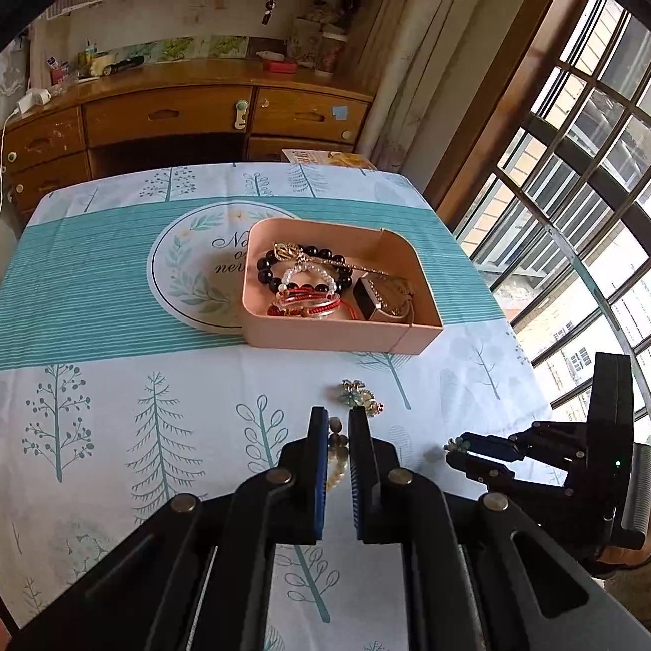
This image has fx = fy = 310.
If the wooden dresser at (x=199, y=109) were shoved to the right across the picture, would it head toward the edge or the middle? the middle
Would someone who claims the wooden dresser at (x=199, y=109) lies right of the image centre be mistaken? yes
